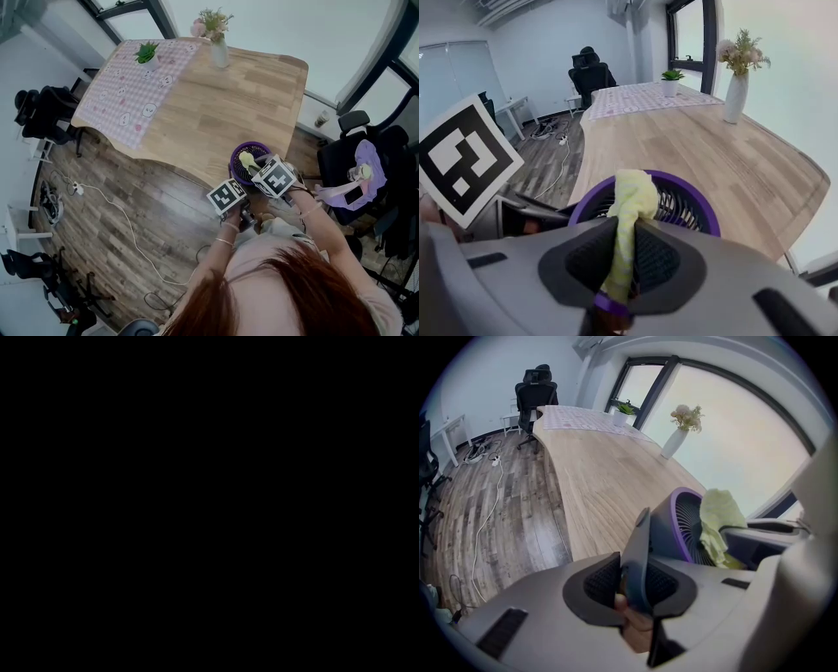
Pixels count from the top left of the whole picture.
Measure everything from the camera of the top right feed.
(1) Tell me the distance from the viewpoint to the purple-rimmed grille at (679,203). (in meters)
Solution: Around 0.155 m
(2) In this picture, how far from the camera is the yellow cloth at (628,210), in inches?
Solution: Around 4.1 in
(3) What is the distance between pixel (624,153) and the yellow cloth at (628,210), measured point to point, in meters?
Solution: Around 0.255 m
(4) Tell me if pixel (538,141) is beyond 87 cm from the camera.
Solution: Yes
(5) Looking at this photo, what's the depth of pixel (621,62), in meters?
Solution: Around 2.269 m
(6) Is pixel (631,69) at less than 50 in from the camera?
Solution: No
